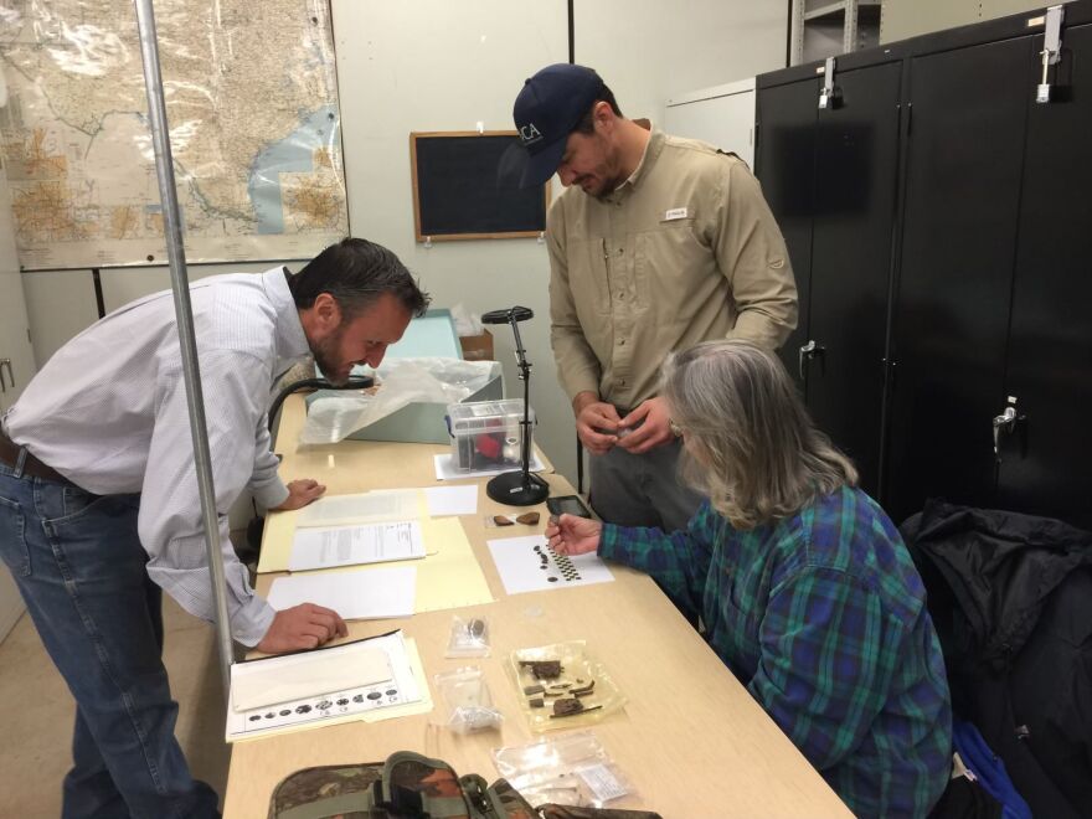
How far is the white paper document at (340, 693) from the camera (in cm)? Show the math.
Edge pixels: (226, 709), (424, 675)
Real span ~ 28.0 cm
Span in the image = sqrt((424 - 226)**2 + (709 - 675)**2) = 201 px
Focal length ~ 860 px
Depth = focal length * real span / span in the image = 860 * 28.0 / 201 = 119.8 cm
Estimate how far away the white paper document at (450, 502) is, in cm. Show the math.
Edge pixels: (426, 502), (477, 500)
Real span ~ 11.7 cm
Span in the image = sqrt((477 - 426)**2 + (502 - 500)**2) = 51 px
Depth = focal length * real span / span in the image = 860 * 11.7 / 51 = 197.3 cm
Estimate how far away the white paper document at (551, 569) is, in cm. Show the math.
Edge pixels: (497, 573), (602, 561)
Real span ~ 19.5 cm
Span in the image = sqrt((602 - 497)**2 + (573 - 561)**2) = 106 px
Depth = focal length * real span / span in the image = 860 * 19.5 / 106 = 158.2 cm
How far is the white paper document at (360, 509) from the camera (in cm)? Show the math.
Edge pixels: (299, 512), (424, 504)
Real span ~ 27.5 cm
Span in the image = sqrt((424 - 299)**2 + (512 - 504)**2) = 125 px
Depth = focal length * real span / span in the image = 860 * 27.5 / 125 = 189.2 cm
